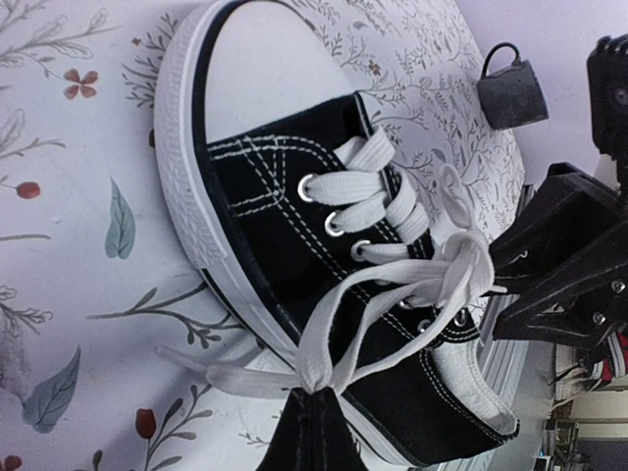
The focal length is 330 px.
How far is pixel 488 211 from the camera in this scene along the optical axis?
13.33 inches

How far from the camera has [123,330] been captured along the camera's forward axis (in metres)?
0.093

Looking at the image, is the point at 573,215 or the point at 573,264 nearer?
the point at 573,264

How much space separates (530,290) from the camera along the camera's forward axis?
0.112m

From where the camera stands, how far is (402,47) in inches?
10.31

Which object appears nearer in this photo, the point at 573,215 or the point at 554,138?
the point at 573,215

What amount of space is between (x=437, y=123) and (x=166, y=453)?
0.304 metres

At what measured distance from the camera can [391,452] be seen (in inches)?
5.44

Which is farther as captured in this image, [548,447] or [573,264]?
[548,447]

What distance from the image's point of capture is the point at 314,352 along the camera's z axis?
92 mm

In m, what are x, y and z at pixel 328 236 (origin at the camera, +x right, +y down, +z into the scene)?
(0.006, 0.002, 0.116)

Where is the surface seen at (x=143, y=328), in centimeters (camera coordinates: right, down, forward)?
(-5.5, 3.2, 9.8)

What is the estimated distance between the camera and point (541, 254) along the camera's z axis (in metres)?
0.149

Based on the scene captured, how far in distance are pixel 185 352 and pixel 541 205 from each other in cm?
16.7

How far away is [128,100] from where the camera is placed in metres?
0.104

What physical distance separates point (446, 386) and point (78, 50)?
0.222 meters

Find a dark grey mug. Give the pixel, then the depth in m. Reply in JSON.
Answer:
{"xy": [510, 93], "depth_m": 0.368}

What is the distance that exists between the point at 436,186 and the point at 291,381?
7.68 inches
